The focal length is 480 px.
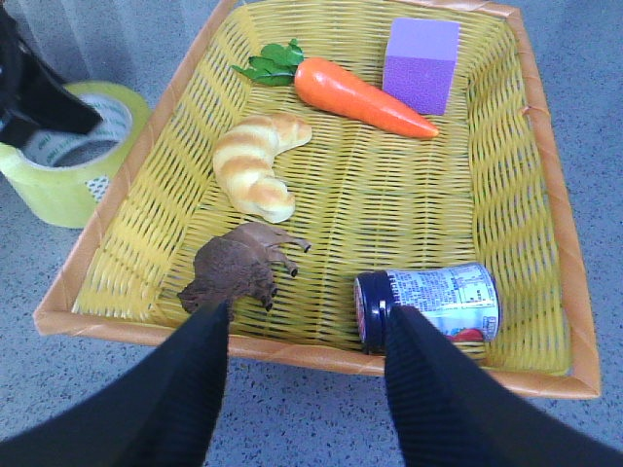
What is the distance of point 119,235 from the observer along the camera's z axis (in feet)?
0.983

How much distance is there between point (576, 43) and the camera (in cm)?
53.8

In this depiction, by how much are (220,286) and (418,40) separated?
10.93 inches

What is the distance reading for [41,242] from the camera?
0.375 metres

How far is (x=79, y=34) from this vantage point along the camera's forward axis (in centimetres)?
53.9

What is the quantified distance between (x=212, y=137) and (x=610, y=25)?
19.10 inches

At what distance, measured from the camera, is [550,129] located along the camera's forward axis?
1.155 ft

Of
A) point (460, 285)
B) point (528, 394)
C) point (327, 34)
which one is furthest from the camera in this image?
point (327, 34)

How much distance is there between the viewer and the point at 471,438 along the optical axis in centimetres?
6.5

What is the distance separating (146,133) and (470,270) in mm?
235

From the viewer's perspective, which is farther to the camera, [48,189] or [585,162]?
[585,162]

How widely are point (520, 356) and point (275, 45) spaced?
1.154 ft

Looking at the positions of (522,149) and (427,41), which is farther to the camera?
(427,41)

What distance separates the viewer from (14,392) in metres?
0.305

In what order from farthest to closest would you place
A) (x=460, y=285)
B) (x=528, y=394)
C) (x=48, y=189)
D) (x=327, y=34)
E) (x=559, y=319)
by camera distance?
(x=327, y=34), (x=48, y=189), (x=460, y=285), (x=559, y=319), (x=528, y=394)

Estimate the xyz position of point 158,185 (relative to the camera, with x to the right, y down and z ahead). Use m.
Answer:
(-0.106, -0.026, 0.339)

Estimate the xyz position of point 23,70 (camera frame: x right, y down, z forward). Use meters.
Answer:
(-0.184, -0.098, 0.313)

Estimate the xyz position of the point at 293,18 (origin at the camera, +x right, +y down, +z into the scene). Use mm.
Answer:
(-15, -206, 488)

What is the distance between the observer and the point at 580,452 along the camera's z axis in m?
0.060

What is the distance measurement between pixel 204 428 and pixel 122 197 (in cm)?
26.4

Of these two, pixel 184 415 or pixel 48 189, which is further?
pixel 48 189

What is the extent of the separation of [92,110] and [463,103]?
33.0 centimetres

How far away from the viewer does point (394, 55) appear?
413mm
